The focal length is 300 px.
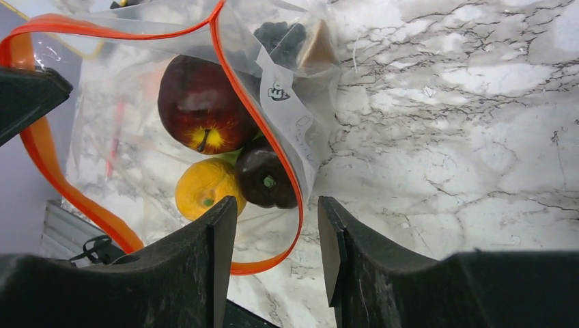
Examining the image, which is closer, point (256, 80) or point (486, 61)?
point (256, 80)

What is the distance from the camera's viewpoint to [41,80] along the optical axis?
0.134 m

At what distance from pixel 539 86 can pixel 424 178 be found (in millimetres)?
110

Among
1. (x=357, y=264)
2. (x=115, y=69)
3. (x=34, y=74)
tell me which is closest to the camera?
(x=357, y=264)

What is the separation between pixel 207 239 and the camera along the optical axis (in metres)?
0.095

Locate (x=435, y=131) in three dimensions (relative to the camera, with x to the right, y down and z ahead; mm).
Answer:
(128, -31, 262)

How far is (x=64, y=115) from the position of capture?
0.573m

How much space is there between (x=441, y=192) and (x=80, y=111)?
615mm

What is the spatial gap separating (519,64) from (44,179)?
75.8cm

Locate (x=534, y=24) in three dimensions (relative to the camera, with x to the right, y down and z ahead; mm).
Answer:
(192, -111, 231)

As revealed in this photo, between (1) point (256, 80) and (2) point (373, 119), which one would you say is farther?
(2) point (373, 119)

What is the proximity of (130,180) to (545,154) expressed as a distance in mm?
515

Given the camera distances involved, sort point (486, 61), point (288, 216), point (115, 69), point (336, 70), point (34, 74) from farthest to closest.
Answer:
point (115, 69) > point (288, 216) > point (336, 70) > point (486, 61) > point (34, 74)

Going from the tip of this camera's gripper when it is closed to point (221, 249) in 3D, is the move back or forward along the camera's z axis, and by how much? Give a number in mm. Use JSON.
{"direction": "back", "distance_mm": 38}

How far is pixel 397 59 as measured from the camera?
28.0cm

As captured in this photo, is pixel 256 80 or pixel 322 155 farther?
pixel 322 155

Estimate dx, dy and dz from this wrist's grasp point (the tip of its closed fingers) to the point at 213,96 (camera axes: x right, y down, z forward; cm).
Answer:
(-4.2, -6.1, 3.5)

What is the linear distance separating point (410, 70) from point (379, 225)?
0.148 meters

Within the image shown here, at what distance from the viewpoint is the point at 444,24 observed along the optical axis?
26.1 centimetres

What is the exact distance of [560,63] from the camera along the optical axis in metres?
0.223

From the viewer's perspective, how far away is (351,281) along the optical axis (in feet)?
0.254

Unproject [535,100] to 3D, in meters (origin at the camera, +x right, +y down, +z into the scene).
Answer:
(0.191, -0.052, 0.229)

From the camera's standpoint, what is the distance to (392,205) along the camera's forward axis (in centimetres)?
27.7

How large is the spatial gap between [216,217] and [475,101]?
0.790 feet

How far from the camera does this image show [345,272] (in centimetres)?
8.6

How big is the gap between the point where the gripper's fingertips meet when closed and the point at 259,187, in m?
0.069

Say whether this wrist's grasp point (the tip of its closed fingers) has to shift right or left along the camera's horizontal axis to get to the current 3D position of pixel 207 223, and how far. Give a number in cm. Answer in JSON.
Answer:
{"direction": "left", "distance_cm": 2.2}
